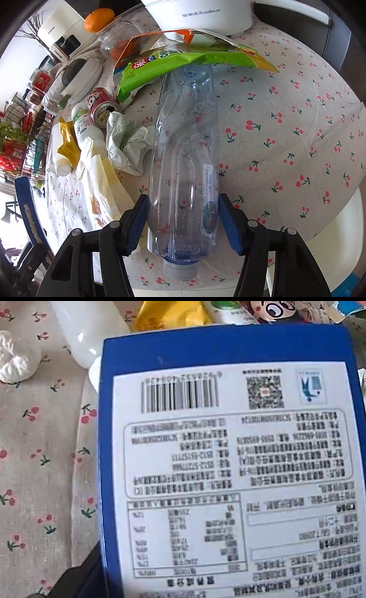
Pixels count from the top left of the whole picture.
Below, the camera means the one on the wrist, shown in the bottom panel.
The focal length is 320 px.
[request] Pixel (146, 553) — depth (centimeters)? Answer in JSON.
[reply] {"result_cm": 9.0}
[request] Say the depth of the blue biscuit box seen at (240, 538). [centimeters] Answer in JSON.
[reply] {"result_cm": 8.9}
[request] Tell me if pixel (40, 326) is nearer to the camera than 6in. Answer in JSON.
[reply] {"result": false}
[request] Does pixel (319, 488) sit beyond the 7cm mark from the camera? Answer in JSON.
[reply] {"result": true}
